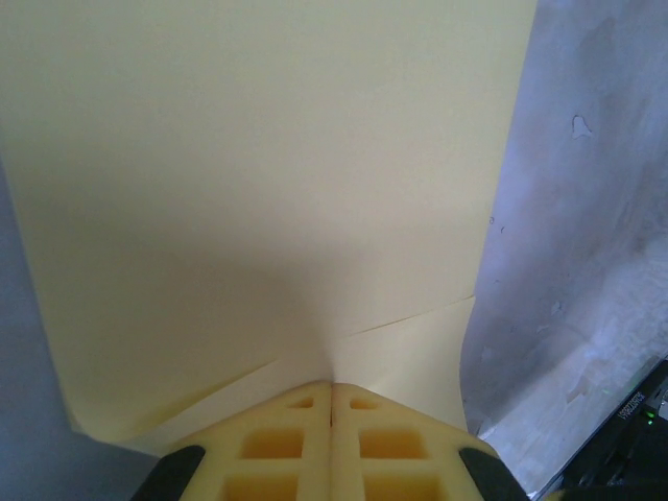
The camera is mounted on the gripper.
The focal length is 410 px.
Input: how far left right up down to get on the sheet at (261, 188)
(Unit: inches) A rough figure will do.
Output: left: 0 inches and up: 2 inches
